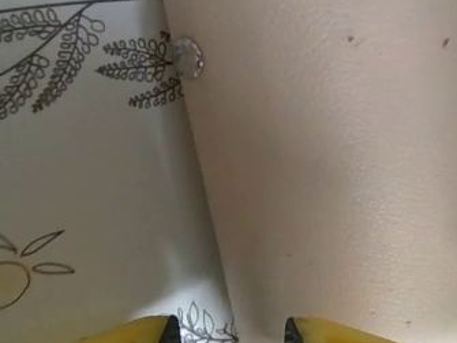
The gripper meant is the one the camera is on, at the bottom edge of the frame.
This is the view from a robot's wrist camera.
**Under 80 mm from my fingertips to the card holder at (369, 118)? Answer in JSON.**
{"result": true}

